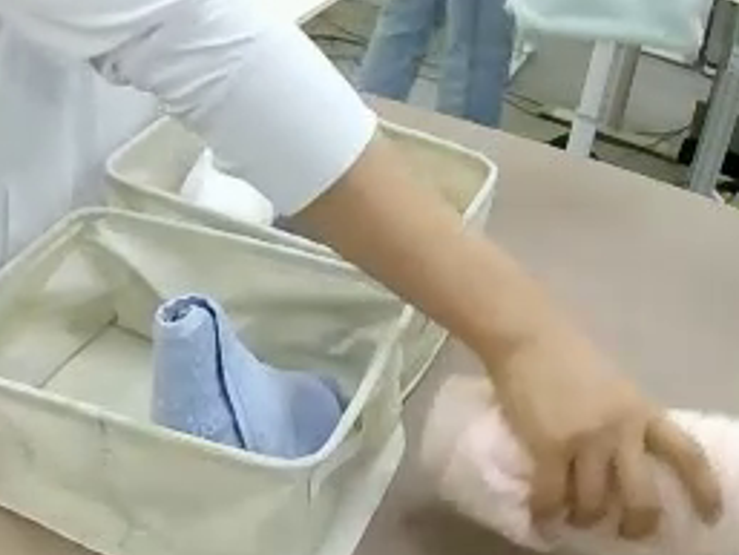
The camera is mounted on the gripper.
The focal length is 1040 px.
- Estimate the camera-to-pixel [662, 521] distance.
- Approx. 60.6 centimetres.
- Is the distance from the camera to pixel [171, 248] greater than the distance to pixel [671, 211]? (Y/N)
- N.
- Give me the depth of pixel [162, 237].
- Approx. 77.6 centimetres.
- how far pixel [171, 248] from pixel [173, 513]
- Approx. 23.6 centimetres.
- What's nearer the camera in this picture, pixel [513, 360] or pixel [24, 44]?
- Pixel [513, 360].
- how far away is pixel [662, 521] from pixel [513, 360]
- Approx. 13.7 centimetres.
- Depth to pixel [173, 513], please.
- Approx. 61.0 centimetres.
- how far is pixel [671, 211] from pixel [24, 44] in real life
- Approx. 75.9 centimetres.
